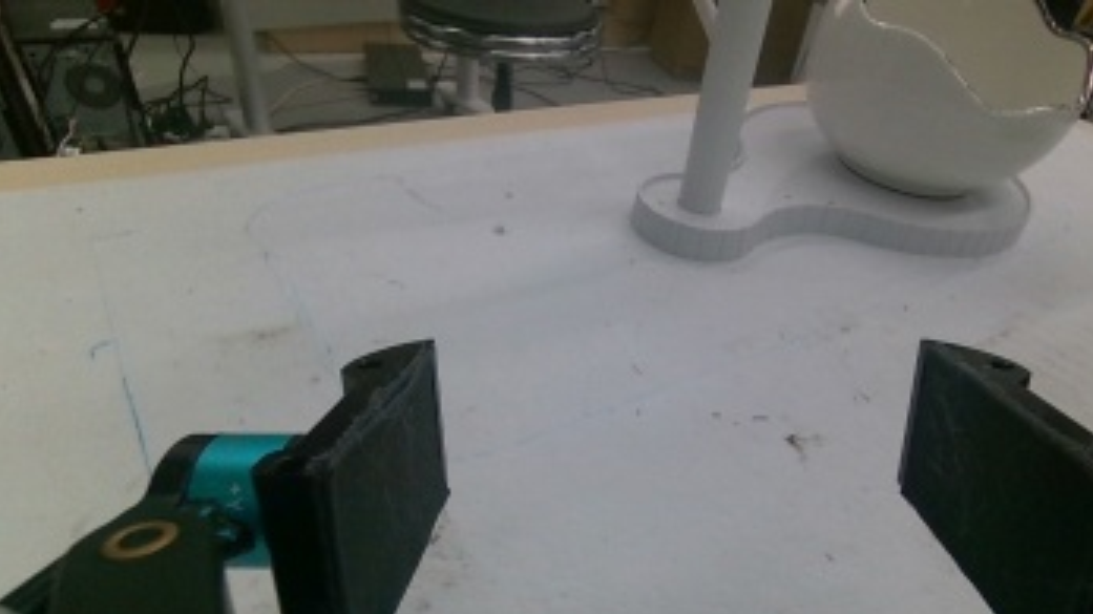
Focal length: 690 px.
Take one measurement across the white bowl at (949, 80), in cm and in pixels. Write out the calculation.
Physical span: about 13.1 cm
Opposite edges: (811, 97), (1088, 97)
Span in the image = 1088 - 811 = 277 px
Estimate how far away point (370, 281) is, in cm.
25.8
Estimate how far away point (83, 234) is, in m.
0.255
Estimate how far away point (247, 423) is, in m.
0.197
